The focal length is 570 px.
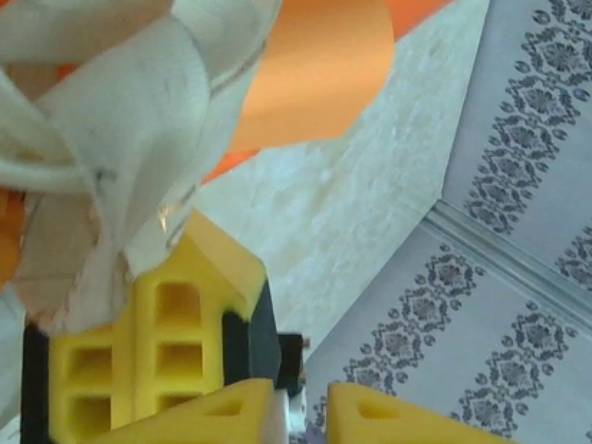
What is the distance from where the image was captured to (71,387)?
0.398 ft

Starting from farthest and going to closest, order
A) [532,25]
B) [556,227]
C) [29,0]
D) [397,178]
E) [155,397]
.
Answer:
[556,227] > [397,178] > [532,25] > [155,397] > [29,0]

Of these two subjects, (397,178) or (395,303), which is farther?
(395,303)

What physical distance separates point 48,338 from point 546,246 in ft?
2.213

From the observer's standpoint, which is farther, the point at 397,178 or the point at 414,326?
the point at 414,326

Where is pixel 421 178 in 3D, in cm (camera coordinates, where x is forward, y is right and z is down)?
(62.2, 13.8, -4.8)

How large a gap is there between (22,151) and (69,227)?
2.0cm

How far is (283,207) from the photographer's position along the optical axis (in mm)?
366

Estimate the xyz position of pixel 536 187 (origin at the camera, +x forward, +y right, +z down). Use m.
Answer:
(0.620, 0.265, -0.038)

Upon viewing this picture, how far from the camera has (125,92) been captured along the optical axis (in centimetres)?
8.3

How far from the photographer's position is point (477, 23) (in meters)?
0.465

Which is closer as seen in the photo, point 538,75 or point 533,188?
point 538,75

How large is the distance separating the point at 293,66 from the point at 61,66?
0.167ft

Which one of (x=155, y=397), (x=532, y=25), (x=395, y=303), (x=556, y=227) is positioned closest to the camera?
(x=155, y=397)

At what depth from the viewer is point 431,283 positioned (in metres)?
0.761

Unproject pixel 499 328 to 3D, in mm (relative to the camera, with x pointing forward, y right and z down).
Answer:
(729, 261, 136)

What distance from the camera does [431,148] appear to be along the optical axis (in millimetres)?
580

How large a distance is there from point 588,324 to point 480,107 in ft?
1.078

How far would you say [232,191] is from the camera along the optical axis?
0.983ft

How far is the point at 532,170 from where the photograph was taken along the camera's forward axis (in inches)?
23.77

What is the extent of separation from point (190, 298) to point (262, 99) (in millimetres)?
48

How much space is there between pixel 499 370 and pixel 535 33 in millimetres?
422

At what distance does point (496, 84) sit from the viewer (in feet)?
1.768
